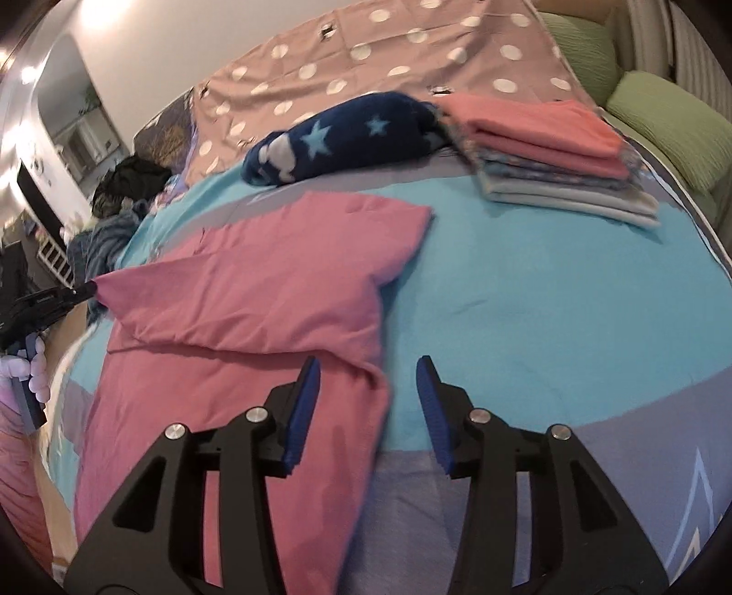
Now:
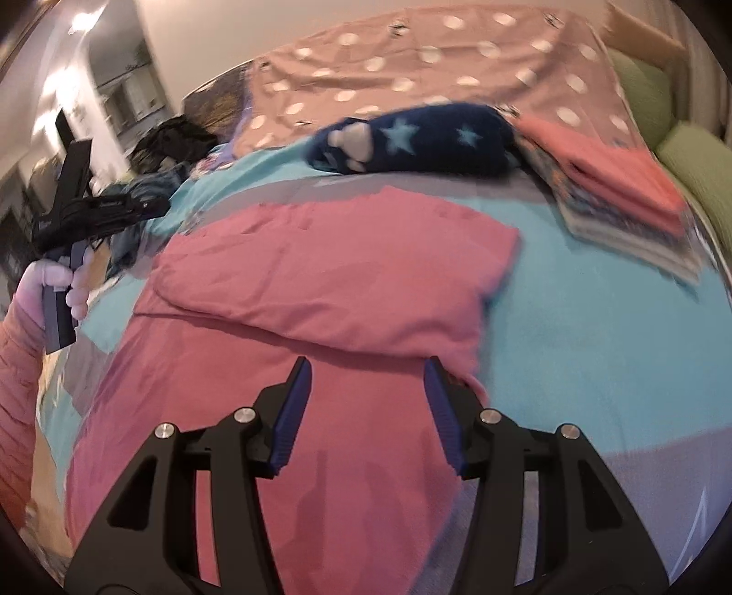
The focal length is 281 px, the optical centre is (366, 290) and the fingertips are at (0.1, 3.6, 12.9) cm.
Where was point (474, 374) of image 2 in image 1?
[370, 361]
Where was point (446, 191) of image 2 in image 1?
[362, 184]
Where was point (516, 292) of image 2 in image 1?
[426, 270]
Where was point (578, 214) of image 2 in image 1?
[499, 178]
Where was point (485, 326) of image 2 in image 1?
[386, 310]
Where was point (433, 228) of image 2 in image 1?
[343, 222]
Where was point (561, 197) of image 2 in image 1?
[477, 165]
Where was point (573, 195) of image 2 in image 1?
[488, 160]
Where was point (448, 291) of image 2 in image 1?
[345, 282]
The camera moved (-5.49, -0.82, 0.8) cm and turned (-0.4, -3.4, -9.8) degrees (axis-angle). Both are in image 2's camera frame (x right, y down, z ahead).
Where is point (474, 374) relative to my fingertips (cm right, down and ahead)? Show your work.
Match in image 1: (370, 361)
Lens distortion: too large to triangulate
Depth ≈ 14.5 cm
Right of the camera ≈ 6.1 cm
Down from the camera ≈ 4.8 cm
From the fingertips = (right, down, depth) - fingertips = (6.1, 4.8, 14.5) - (0.1, 3.6, 12.9) = (6.0, 1.2, 1.6) cm
Between the fingers? no
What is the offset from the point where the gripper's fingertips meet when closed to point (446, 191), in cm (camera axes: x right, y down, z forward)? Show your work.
Match in image 1: (362, 184)
Lens distortion: too large to triangulate
Depth ≈ 29.0 cm
Right of the camera ≈ 8.9 cm
Down from the camera ≈ -11.0 cm
From the fingertips = (right, down, depth) - fingertips = (8.9, -11.0, 29.0) - (0.1, 3.6, 12.9) = (8.8, -14.6, 16.1) cm
Between the fingers? no
